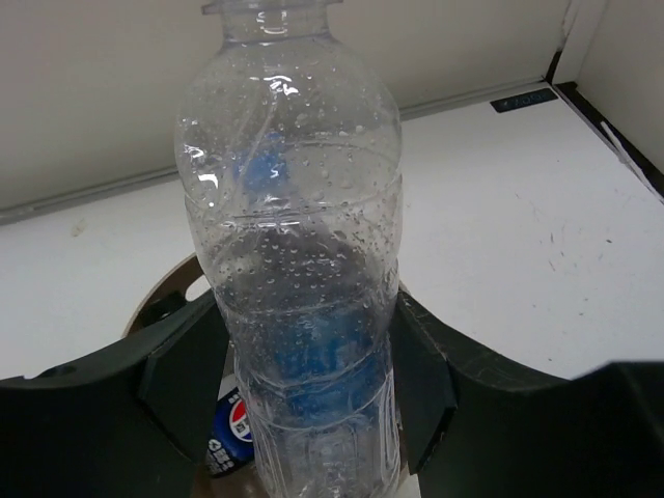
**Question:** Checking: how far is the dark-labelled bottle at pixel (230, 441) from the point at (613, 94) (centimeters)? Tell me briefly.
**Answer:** I'd say 80 cm.

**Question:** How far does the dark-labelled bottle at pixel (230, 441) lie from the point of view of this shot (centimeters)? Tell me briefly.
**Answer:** Approximately 24 cm.

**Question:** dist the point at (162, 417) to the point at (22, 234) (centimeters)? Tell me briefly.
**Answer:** Roughly 74 cm in a straight line.

